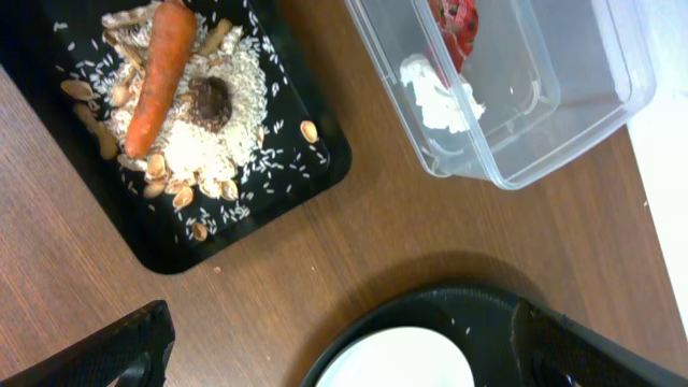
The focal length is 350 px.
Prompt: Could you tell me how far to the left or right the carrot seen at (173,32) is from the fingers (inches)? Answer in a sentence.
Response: Seen from the wrist camera, the carrot seen at (173,32) is offset from the fingertips by 5.0 in left.

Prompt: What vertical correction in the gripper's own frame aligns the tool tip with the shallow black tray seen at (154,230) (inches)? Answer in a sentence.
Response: The up/down move of the end effector in its own frame that lines it up with the shallow black tray seen at (154,230) is 3.3 in down.

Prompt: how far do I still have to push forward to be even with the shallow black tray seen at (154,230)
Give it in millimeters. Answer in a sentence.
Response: The remaining forward travel before the fingers are even with the shallow black tray seen at (154,230) is 178 mm.

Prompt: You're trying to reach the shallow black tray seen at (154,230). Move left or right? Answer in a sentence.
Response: To grasp the shallow black tray seen at (154,230), the jaws have to slide left.

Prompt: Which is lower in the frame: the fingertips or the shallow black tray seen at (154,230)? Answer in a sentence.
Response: The fingertips are lower in the frame.

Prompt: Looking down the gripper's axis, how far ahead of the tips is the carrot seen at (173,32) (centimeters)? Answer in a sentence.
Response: The carrot seen at (173,32) lies ahead of the gripper tips, along the gripper axis, by 21.5 cm.

